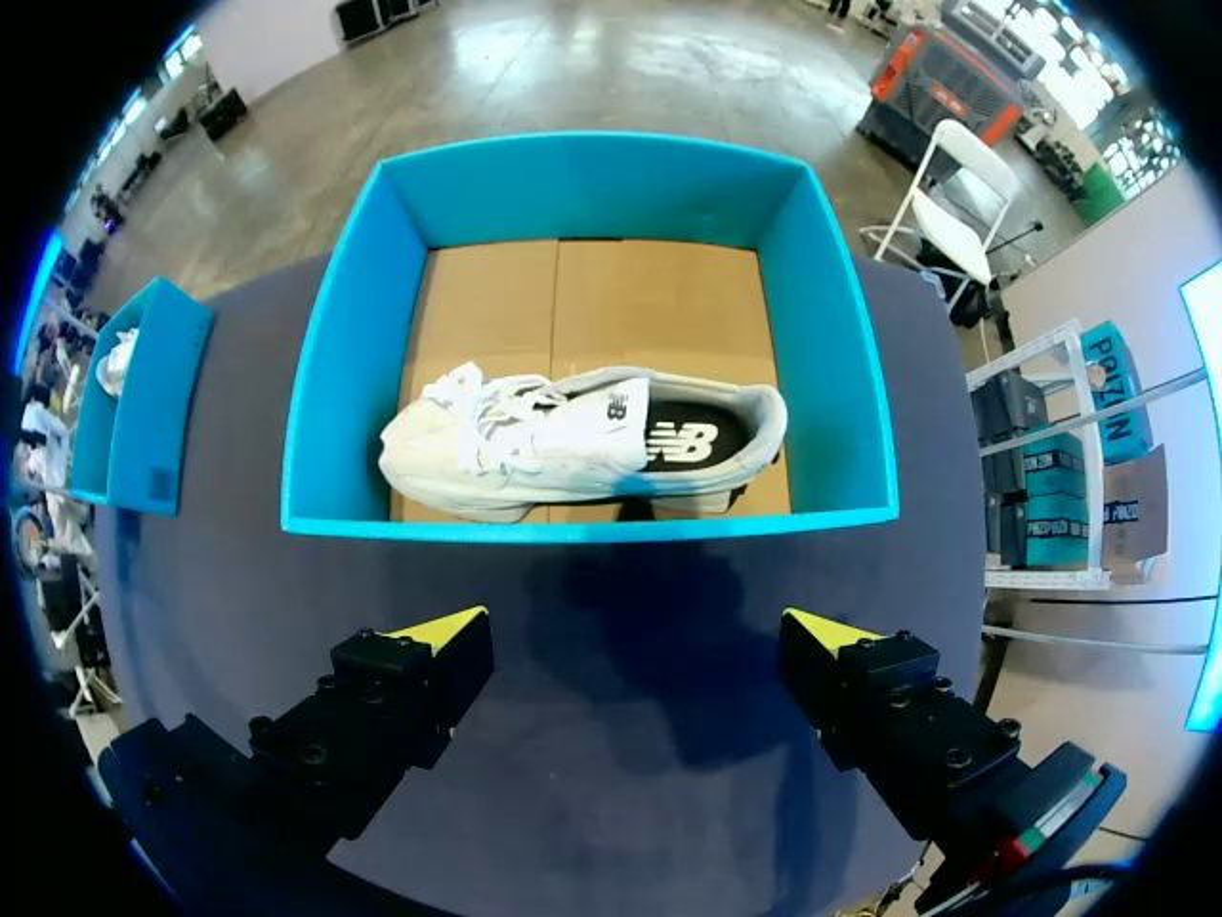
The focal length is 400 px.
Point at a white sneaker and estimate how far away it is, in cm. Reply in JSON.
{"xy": [573, 444], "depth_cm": 21.8}
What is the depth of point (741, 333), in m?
0.362
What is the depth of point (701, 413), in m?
0.287
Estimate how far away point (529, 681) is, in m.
0.299
